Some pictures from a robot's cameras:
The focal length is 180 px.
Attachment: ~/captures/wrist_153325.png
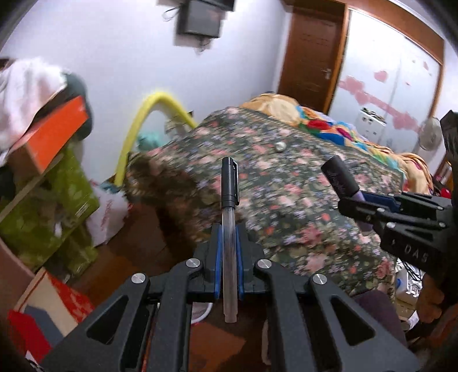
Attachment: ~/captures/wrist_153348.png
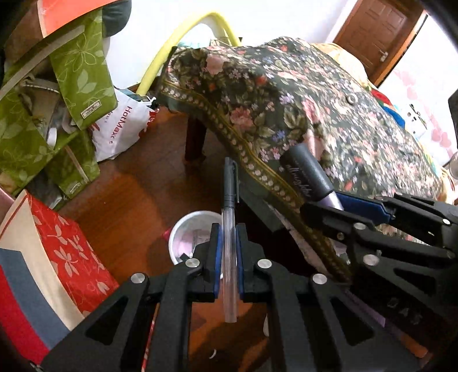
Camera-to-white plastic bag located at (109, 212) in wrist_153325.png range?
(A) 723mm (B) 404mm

A

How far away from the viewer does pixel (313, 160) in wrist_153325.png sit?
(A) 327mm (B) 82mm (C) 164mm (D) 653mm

D

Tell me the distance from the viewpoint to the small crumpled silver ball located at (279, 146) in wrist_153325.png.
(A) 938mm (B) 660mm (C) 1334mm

B

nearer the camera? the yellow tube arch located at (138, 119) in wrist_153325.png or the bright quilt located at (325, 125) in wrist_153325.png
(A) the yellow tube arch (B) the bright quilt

B

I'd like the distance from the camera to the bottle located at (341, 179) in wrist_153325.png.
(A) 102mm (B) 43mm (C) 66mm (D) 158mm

D

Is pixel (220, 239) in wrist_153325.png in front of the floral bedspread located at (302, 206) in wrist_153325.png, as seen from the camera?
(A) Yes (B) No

A

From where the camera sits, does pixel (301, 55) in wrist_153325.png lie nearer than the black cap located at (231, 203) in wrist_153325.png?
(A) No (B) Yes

A

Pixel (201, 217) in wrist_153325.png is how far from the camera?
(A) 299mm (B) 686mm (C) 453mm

C

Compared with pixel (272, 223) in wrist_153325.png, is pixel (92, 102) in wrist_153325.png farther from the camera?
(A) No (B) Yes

B

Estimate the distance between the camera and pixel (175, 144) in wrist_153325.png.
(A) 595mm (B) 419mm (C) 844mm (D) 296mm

A

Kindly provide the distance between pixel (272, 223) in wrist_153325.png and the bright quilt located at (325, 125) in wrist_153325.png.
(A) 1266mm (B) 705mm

B

